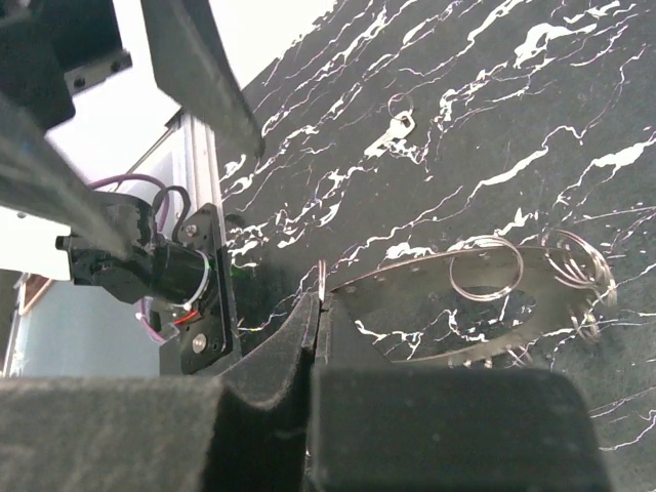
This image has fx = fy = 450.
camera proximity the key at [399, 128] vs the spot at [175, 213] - the key at [399, 128]
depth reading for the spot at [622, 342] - 23cm
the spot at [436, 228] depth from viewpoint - 33cm
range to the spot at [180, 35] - 19cm
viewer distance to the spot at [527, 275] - 28cm
